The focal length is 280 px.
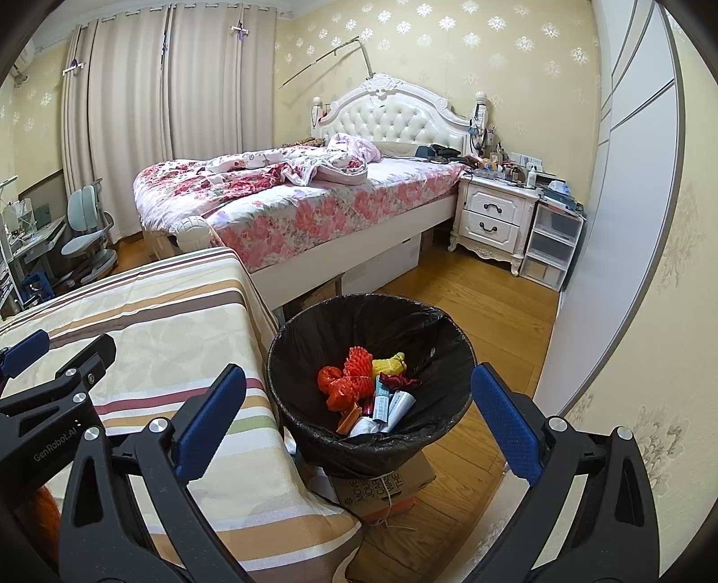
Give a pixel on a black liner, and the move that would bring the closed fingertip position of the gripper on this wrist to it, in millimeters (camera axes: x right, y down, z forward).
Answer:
[449, 350], offset (128, 51, 248)

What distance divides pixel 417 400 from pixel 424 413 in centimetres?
4.1

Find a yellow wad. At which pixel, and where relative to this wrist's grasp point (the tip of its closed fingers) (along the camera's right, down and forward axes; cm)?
(388, 366), offset (4.6, 8.8, 30.7)

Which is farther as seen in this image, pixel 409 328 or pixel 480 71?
pixel 480 71

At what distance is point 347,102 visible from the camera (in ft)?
7.510

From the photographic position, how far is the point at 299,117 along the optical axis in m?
2.817

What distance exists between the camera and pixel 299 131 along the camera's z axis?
2904 mm

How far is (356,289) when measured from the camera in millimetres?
1329

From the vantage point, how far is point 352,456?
0.255 meters

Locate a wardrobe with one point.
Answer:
(628,224)

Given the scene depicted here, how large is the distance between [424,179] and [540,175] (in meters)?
0.907

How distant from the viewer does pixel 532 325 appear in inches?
47.74

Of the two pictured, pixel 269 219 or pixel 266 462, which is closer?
pixel 266 462

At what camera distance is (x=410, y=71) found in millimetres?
1803

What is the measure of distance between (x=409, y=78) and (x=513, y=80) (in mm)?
905

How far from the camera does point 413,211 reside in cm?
136.9

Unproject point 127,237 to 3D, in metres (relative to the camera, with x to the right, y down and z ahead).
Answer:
(-2.374, -0.529, 2.054)

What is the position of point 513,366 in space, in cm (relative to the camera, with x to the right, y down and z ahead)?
(64.9, 32.6, 100.8)

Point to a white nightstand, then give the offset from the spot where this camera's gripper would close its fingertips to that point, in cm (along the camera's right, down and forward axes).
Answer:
(492, 220), offset (83.9, -47.5, 144.7)

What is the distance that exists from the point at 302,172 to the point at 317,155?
8.8 cm

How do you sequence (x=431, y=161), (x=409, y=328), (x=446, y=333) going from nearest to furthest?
(x=446, y=333) → (x=409, y=328) → (x=431, y=161)
